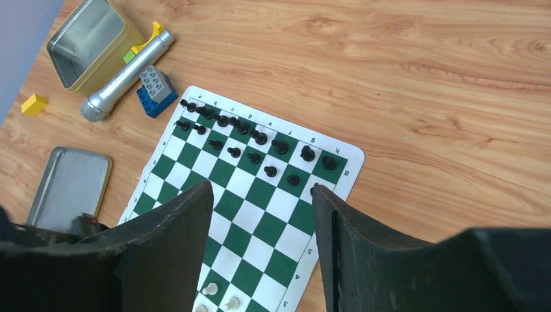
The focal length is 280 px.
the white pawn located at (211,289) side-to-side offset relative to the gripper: Left: 7.9 centimeters.
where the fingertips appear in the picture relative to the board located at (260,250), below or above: Above.
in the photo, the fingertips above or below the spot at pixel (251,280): Above.
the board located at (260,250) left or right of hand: Left.
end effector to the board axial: 6.1 centimeters.
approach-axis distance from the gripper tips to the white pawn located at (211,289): 2.1 centimeters.
